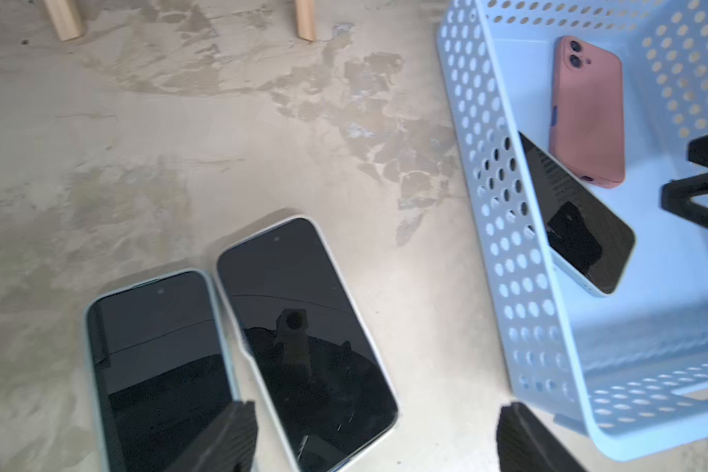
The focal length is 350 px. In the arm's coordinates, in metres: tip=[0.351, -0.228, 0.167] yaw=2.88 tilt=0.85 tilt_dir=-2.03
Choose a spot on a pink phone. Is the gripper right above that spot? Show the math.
Pink phone: pixel (586, 117)
Going straight down, the gripper lands at: (336, 386)
Offset right in the picture ~ 0.226 m
Offset up in the picture ~ 0.216 m
Picture right, in the arm's axes = (cos(yaw), sin(yaw)) = (cos(2.88), sin(2.88)) = (-0.966, 0.259)
Picture up, in the arm's axes = (-sin(yaw), cos(yaw)) = (-0.259, -0.966)
Move = offset right * picture right + offset up * picture up = 0.226 * (-0.966, 0.259) + 0.216 * (-0.259, -0.966) = (-0.274, -0.150) m
Target = tip + move = (0.351, -0.228) + (-0.274, -0.150) = (0.077, -0.378) m
Distance to move = sqrt((-0.274)**2 + (-0.150)**2) = 0.312 m
Lined up (within 0.02 m)? 0.312 >= 0.02, so no
